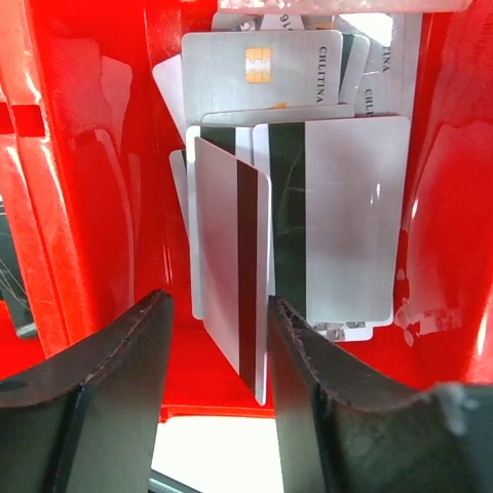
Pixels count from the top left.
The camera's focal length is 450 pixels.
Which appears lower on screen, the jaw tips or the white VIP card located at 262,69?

the jaw tips

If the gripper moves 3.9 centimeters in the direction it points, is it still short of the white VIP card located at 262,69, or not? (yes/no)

yes

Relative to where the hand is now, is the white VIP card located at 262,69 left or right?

right

